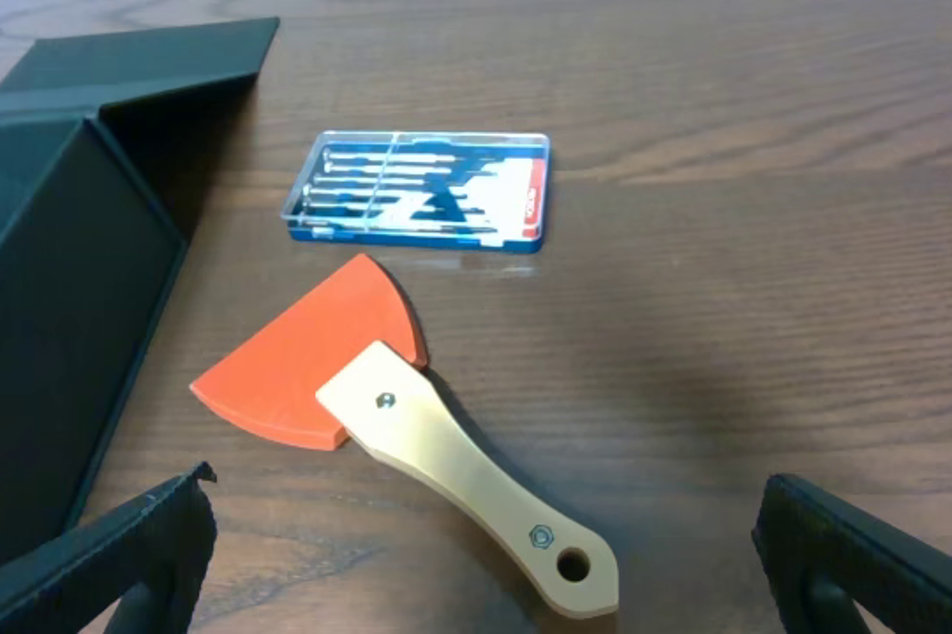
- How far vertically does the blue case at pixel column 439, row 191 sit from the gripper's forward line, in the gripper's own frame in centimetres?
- 0.7 centimetres up
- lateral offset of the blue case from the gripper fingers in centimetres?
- 2.2 centimetres left
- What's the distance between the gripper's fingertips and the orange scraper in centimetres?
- 15.2 centimetres
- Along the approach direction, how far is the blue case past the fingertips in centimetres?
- 22.1 centimetres
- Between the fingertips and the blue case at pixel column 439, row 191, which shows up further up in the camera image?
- the blue case at pixel column 439, row 191
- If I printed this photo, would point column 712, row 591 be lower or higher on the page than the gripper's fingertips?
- lower
